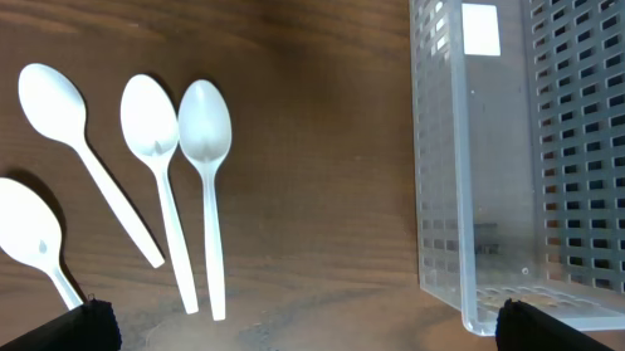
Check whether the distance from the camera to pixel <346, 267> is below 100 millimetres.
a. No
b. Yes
a
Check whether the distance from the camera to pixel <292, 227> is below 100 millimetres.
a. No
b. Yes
a
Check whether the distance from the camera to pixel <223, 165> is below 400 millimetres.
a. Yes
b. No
a
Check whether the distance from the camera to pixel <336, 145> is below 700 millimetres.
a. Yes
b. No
a
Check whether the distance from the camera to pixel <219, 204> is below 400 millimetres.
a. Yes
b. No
a
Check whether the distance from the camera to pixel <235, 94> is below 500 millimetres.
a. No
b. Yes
b
